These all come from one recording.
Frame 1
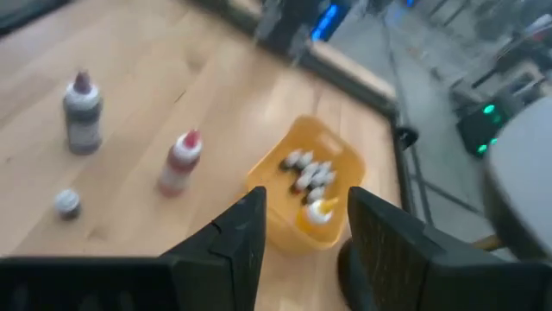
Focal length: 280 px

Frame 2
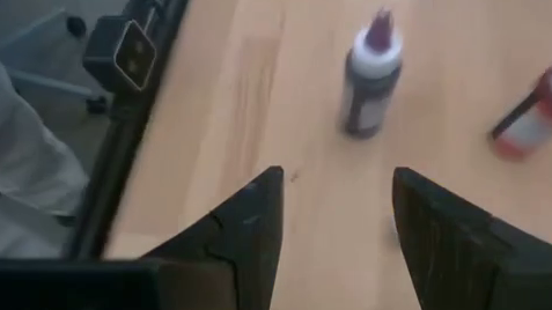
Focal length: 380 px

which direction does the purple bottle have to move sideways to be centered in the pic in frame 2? left
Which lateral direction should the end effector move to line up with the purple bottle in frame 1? left
